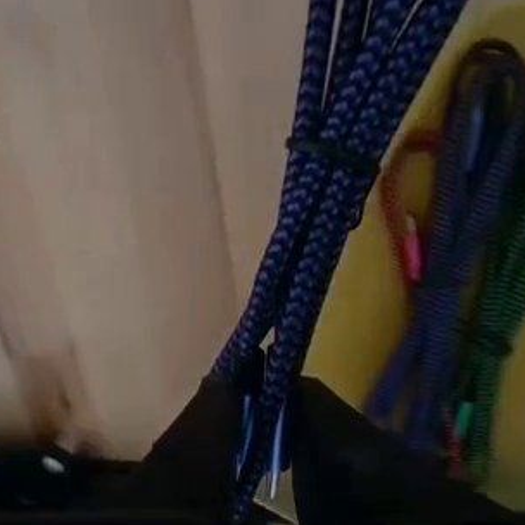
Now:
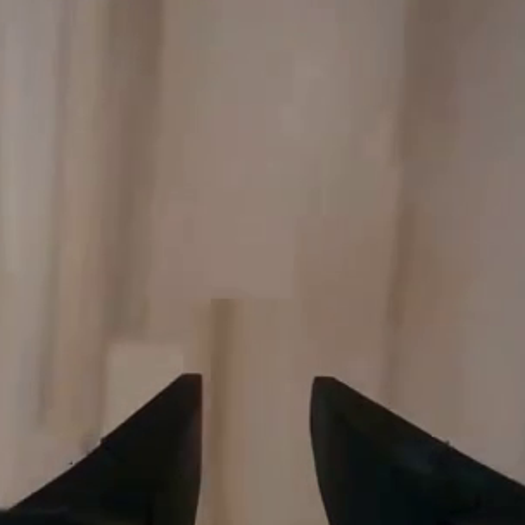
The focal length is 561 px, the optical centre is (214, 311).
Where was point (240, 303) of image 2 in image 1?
out of view
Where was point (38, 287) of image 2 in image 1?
out of view
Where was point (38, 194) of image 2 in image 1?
out of view
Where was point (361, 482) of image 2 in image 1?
on the gripper
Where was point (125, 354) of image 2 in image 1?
out of view
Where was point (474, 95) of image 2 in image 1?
out of view
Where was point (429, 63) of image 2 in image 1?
out of view
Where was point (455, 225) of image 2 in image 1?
out of view
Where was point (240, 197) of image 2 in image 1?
out of view
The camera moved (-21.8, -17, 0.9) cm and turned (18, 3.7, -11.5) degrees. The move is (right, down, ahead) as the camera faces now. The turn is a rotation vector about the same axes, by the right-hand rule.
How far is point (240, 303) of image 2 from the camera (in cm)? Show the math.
Match in image 1: out of view, so can't triangulate
Depth ~ 26.6 cm
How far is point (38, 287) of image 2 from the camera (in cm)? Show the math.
Match in image 1: out of view, so can't triangulate
Depth ~ 28.8 cm
